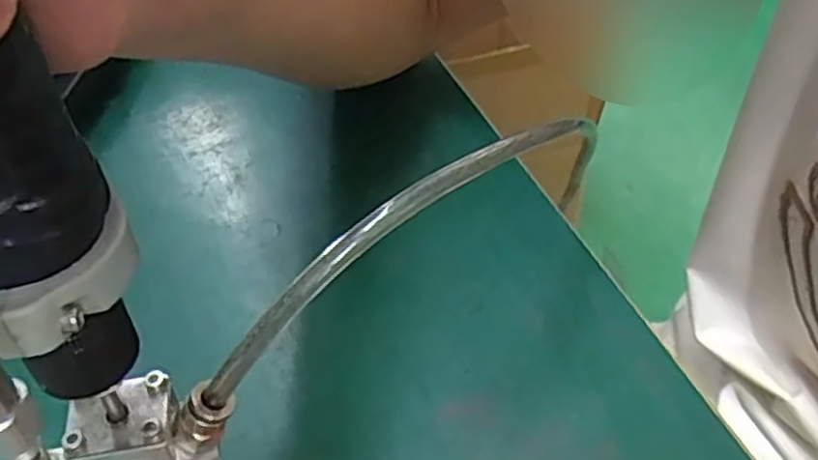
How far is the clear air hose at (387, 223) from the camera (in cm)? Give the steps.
Opposite edges: (222, 365), (595, 148)
True span ≈ 10.9 cm
Apparent span = √((595 - 222)² + (365 - 148)²) = 432 px
Focal length ≈ 730 px
Depth = focal length × true span / apparent span = 730 × 10.9 / 432 = 18.4 cm
